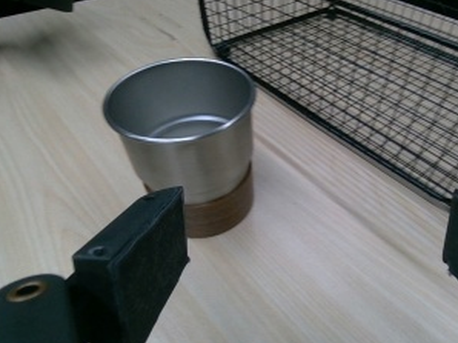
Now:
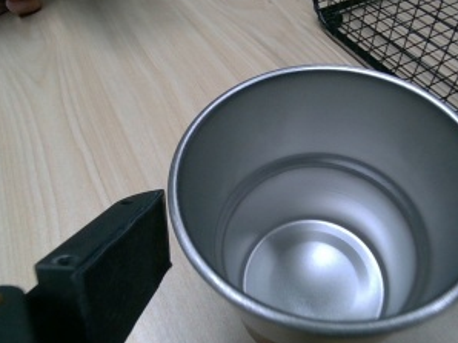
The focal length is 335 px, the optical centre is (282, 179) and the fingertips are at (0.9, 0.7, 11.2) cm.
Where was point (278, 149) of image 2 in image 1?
[168, 109]
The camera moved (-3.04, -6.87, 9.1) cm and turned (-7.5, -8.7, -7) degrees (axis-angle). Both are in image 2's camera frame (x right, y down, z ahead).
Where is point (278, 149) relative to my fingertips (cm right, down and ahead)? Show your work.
Match in image 1: (168, 109)
Lens distortion: small
With the camera's turn undone = (168, 109) rotated by (7.5, 8.7, 7) degrees = (231, 55)
Parallax in y = 55 − 149 = -94 px
Pixels from centre = 55 − 179 = -124 px
Depth = (focal length × move down − pixels from centre × move ahead) / parallax = (335 × (-6.87) − (-124) × 9.1) / (-94) = (-2301.45 − (-1128.4)) / (-94) = -1173.05 / (-94) = 12.5 cm
Right of the camera = (x − centre x) × depth / focal length = (278 − 282) × 12.5 / 335 = -0.1 cm
Down from the camera = (y − centre y) × depth / focal length = (149 − 179) × 12.5 / 335 = -1.1 cm
Offset = (right, down, depth) − fingertips = (-0.1, -1.1, 12.5) − (0.9, 0.7, 11.2) = (-1.0, -1.8, 1.3) cm
Between the fingers? no
